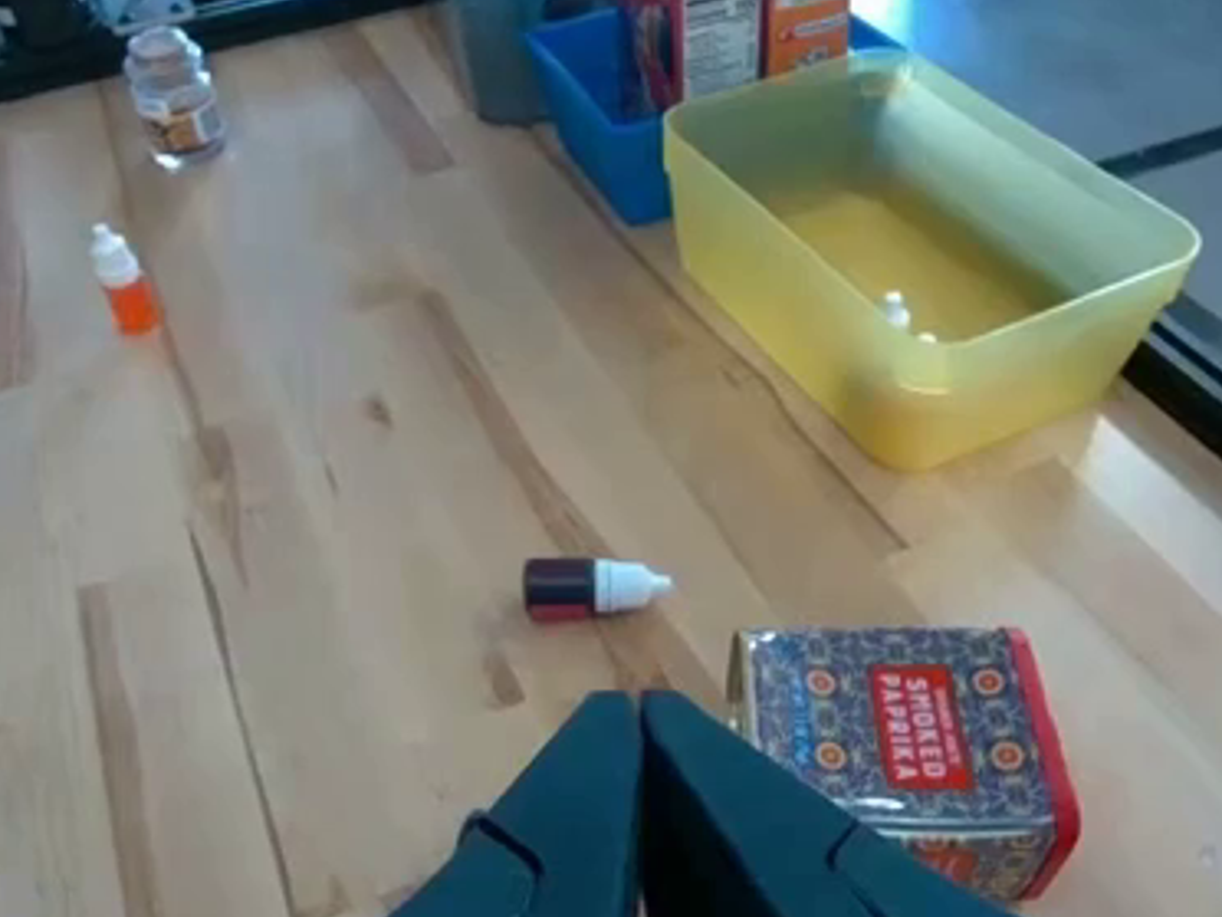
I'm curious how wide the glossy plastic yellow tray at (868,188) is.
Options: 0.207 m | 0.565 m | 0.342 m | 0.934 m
0.207 m
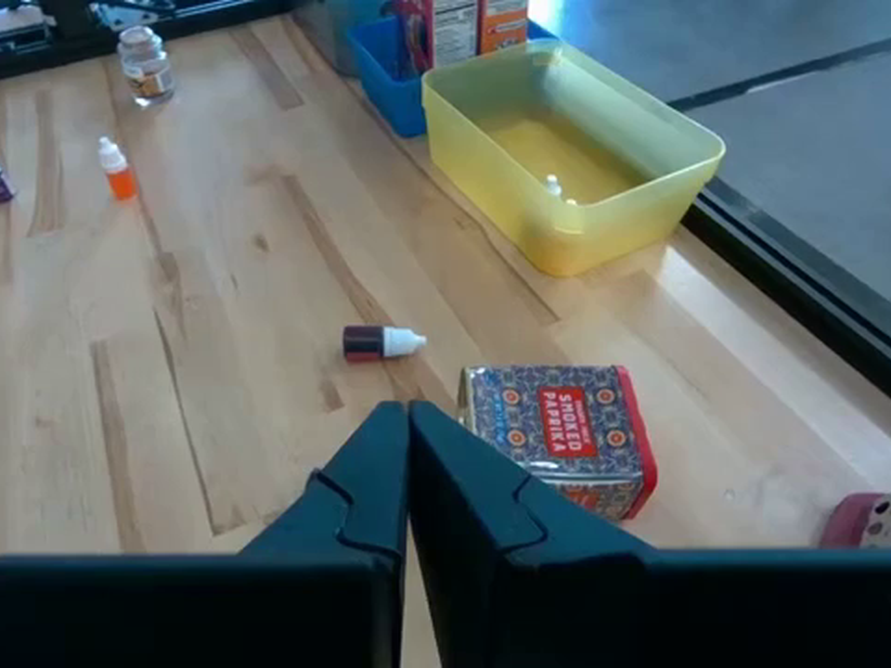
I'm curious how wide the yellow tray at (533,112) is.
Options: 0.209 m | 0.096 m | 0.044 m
0.209 m
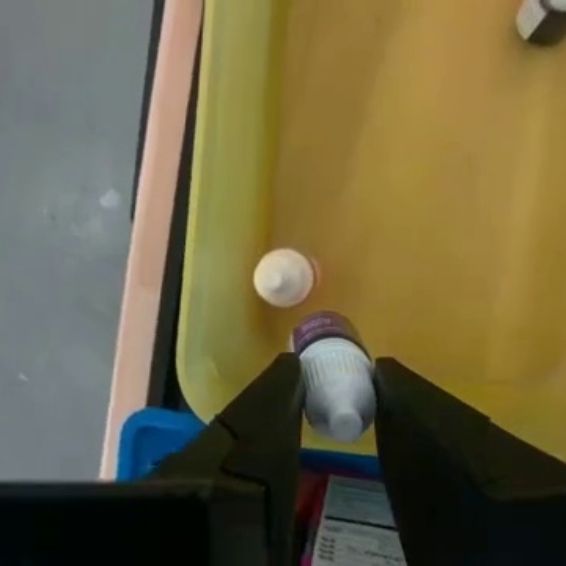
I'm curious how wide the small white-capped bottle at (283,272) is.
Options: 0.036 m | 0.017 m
0.017 m
